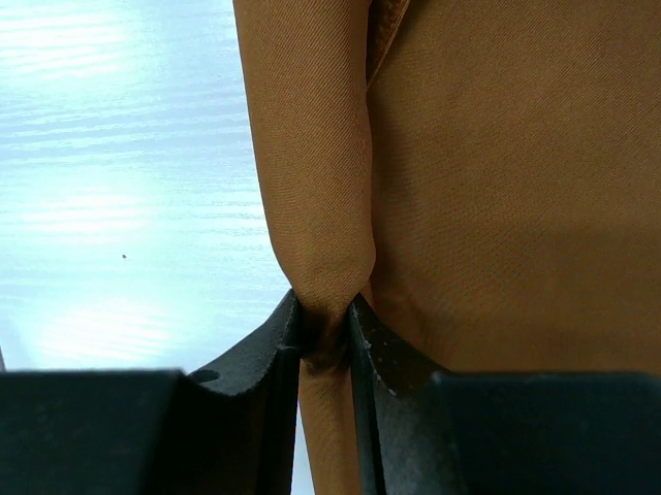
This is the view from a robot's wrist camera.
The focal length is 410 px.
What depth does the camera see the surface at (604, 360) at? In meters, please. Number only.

0.14

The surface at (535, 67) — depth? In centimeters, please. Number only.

12

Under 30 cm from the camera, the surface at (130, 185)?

yes

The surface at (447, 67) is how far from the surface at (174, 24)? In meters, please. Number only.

0.10

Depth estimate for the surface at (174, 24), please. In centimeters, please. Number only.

15

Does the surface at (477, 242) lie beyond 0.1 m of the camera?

yes

